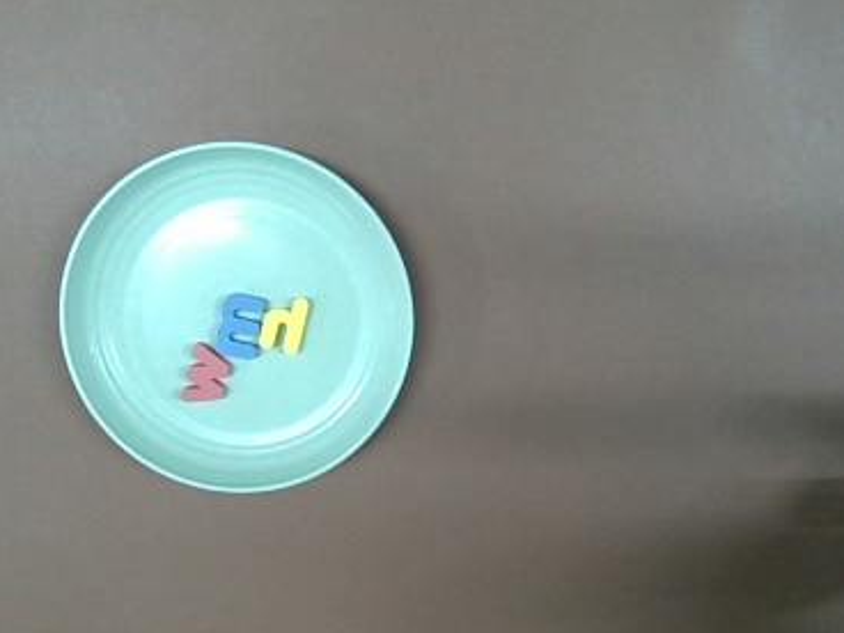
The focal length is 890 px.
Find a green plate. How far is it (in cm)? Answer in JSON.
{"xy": [294, 381], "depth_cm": 53.0}
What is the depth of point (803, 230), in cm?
51.9
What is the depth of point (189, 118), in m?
0.499
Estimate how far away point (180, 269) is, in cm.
51.4
